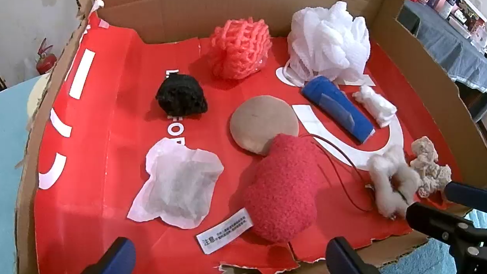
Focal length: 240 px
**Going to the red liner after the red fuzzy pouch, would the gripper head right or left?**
left

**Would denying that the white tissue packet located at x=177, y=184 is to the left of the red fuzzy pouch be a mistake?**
yes

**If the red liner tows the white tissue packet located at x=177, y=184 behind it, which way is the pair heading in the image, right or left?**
left

